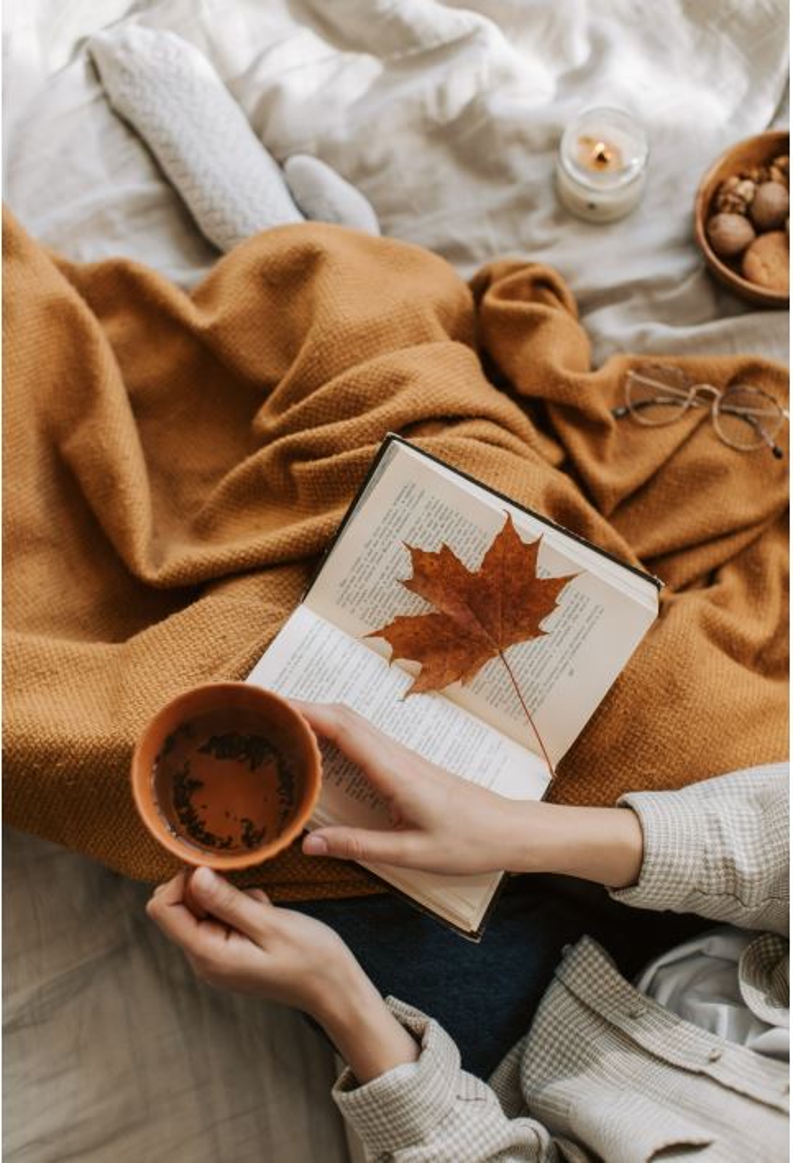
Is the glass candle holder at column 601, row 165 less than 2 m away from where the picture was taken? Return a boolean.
True
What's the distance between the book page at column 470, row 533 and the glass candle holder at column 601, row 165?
0.362 m.
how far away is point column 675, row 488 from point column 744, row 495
0.049 m.
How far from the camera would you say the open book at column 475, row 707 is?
1.053 m.
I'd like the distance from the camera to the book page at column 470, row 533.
1.047 m.
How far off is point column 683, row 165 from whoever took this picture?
1.299 m.
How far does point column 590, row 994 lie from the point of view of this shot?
1.051 m.
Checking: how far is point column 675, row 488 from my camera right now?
1.204 m.
